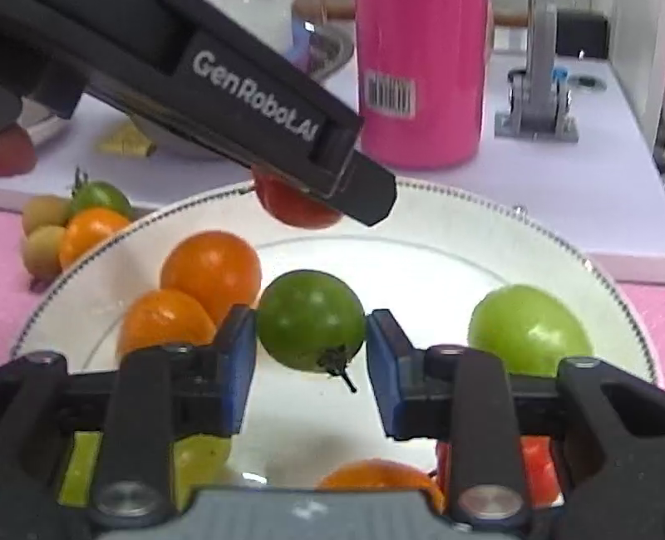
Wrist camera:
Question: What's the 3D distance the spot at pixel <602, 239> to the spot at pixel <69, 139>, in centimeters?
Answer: 30.5

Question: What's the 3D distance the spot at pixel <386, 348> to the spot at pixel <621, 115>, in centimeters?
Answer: 30.3

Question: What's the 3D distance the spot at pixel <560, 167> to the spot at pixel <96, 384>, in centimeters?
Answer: 27.0

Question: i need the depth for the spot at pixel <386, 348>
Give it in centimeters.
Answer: 11.9

